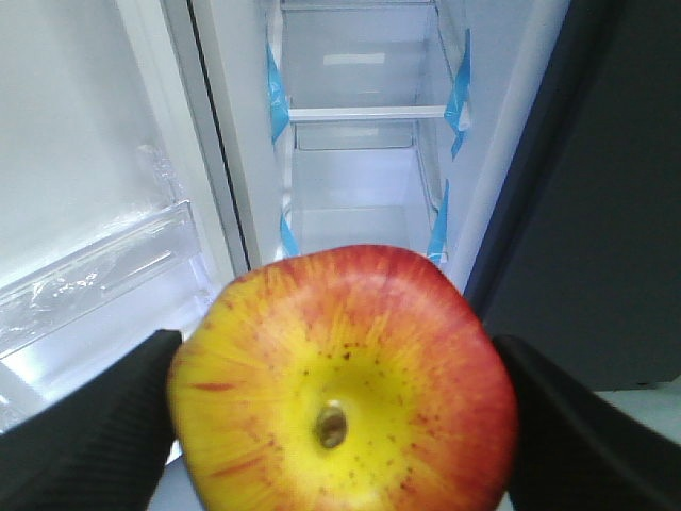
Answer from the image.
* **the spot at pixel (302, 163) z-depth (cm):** 115.5
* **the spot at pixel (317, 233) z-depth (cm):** 122.9
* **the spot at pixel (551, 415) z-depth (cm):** 9.0
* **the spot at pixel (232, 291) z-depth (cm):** 10.3
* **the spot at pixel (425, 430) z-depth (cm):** 9.2
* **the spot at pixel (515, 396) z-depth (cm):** 10.2
